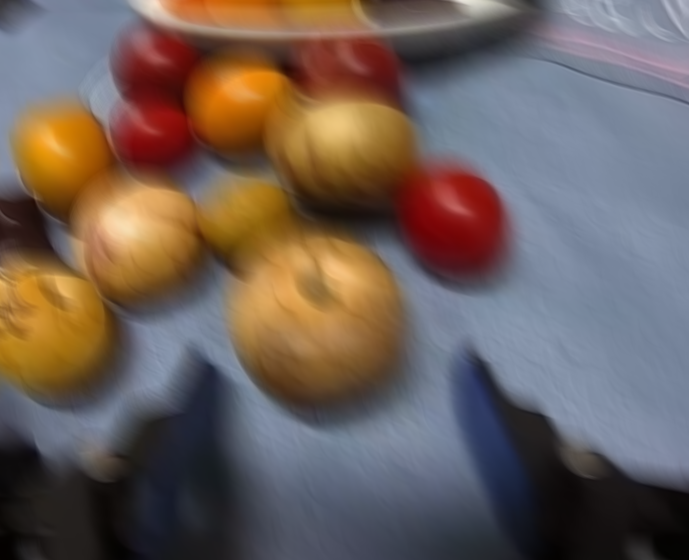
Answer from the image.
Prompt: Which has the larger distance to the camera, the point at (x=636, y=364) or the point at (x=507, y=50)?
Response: the point at (x=507, y=50)

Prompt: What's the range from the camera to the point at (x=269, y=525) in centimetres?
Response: around 10 cm

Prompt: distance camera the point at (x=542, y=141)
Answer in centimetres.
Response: around 17 cm

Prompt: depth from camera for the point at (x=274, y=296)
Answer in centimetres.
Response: around 11 cm

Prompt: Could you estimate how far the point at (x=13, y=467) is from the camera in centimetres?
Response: around 8 cm

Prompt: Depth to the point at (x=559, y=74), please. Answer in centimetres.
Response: around 19 cm

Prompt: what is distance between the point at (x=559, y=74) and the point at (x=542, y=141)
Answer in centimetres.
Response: around 5 cm

